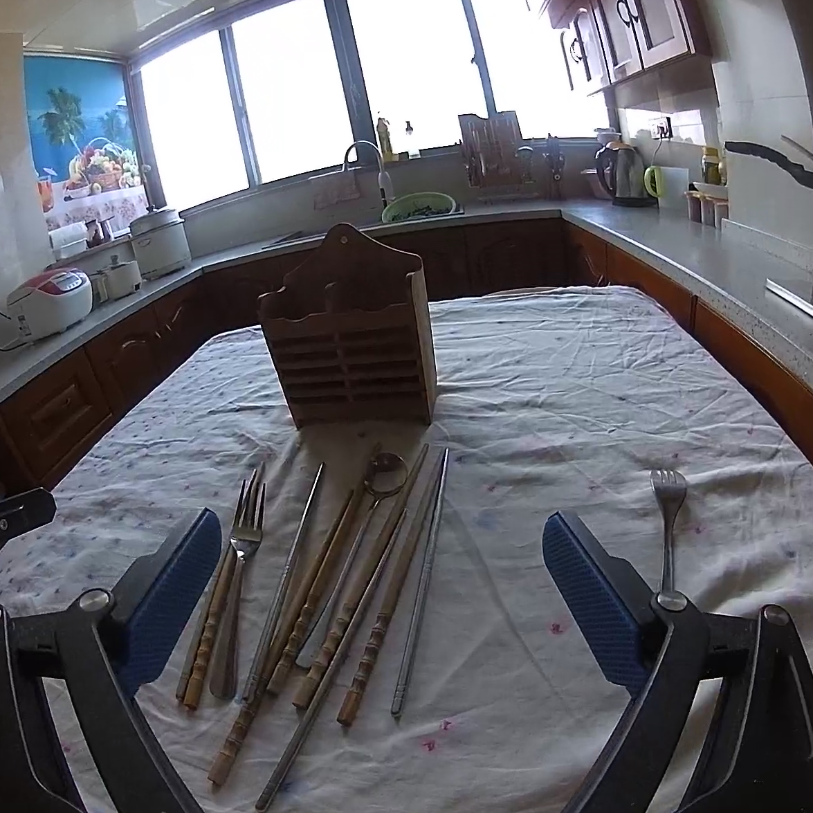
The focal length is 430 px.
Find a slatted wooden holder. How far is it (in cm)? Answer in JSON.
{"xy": [353, 346], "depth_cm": 37.7}
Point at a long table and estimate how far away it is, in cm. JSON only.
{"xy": [613, 402], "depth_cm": 36.3}
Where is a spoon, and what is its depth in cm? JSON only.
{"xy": [385, 472], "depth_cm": 32.4}
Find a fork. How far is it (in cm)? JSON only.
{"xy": [245, 534], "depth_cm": 30.3}
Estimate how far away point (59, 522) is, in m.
0.344
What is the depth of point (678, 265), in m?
0.554
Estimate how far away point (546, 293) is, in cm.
64.9
